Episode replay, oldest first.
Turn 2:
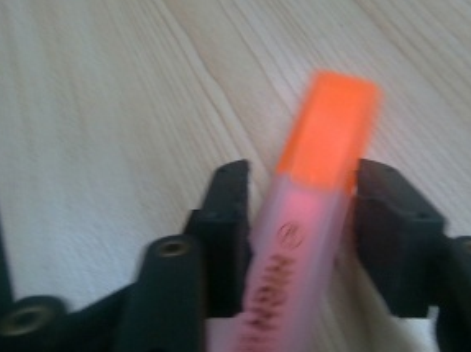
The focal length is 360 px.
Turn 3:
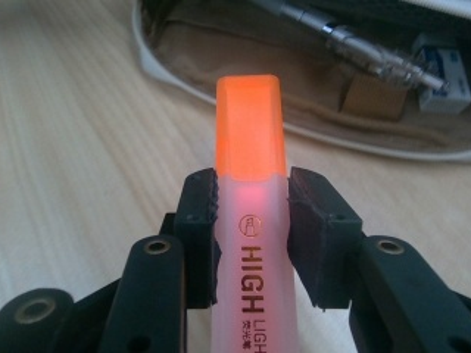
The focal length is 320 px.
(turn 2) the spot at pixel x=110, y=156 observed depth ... 13.5 cm
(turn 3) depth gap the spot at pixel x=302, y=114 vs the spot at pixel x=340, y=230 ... 10.3 cm
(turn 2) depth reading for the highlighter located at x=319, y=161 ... 9.2 cm
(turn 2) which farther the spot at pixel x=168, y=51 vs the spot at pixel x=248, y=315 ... the spot at pixel x=168, y=51
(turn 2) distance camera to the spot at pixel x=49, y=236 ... 12.7 cm
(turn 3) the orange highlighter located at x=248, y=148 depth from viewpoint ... 9.0 cm
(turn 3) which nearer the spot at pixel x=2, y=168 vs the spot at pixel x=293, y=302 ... the spot at pixel x=293, y=302
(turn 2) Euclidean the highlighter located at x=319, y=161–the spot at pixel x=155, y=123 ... 7.0 cm
